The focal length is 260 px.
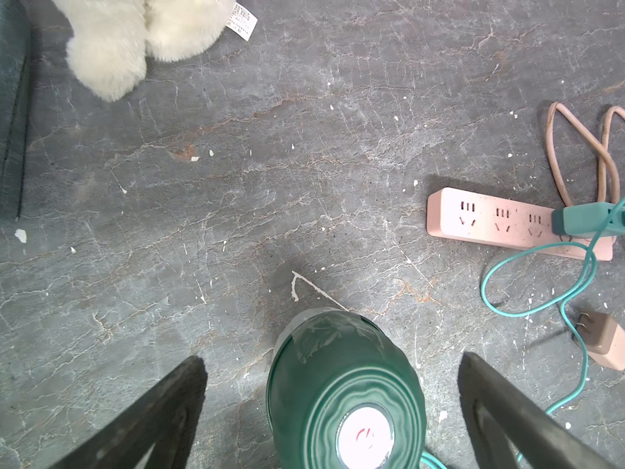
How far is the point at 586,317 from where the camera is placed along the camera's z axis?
283 millimetres

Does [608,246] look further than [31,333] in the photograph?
Yes

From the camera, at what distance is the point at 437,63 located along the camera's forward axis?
0.291 metres

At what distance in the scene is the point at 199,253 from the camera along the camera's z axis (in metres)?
0.227

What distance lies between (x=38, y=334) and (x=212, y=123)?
0.639ft

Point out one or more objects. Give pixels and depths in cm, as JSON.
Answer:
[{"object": "teal charger block", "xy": [583, 219], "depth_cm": 23.5}, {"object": "green grinder", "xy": [343, 385], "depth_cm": 12.4}]

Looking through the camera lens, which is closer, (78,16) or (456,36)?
(78,16)

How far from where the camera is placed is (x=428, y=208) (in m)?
0.263

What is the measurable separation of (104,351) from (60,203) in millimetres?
111

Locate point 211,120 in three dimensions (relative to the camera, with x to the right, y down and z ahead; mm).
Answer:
(-90, -97, 239)

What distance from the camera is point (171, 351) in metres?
0.217

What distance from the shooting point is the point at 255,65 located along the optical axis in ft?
0.825

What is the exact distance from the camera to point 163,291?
0.722 ft

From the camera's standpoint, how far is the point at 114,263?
8.51 inches

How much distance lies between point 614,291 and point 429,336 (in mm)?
271

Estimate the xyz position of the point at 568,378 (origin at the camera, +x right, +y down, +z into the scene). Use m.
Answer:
(0.291, 0.152, 0.281)

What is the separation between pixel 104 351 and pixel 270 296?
0.407 ft
